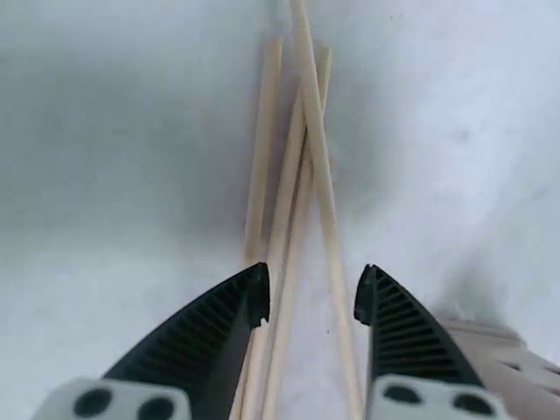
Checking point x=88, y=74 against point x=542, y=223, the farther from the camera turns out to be point x=542, y=223.
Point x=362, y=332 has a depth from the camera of 0.175 m.
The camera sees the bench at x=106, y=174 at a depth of 0.132 m.
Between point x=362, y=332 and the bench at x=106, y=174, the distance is 0.123 m.
